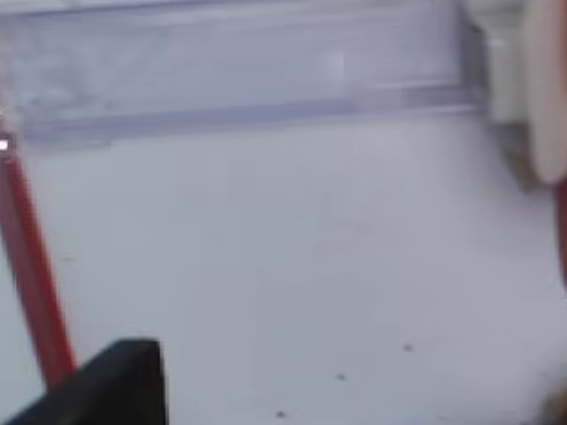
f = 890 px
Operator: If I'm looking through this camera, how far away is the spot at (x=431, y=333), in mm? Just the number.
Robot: 257
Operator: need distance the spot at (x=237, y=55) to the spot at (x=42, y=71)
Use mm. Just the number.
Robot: 50
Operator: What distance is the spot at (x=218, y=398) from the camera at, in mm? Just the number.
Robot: 274
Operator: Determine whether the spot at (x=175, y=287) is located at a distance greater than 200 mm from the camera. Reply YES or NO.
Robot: YES
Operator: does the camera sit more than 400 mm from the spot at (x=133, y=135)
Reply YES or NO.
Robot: NO
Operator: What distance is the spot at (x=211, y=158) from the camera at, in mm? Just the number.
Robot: 244
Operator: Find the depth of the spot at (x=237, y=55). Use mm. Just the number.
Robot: 231
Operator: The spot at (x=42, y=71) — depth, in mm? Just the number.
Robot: 240
